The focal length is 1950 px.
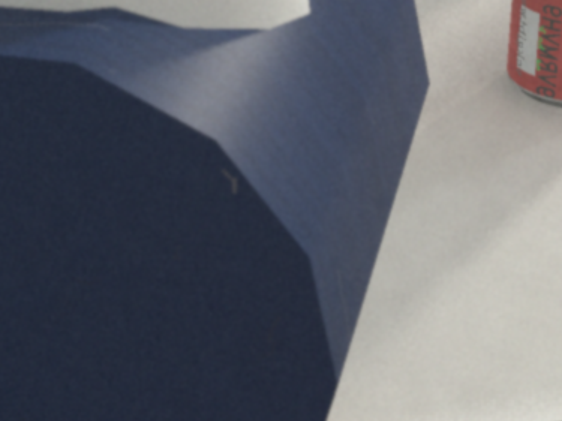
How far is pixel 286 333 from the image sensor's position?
27.9 cm

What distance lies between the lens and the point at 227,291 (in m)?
0.28

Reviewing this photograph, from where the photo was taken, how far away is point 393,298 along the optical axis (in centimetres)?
60.5

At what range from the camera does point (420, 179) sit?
0.67m

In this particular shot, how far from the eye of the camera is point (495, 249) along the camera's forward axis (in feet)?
2.08
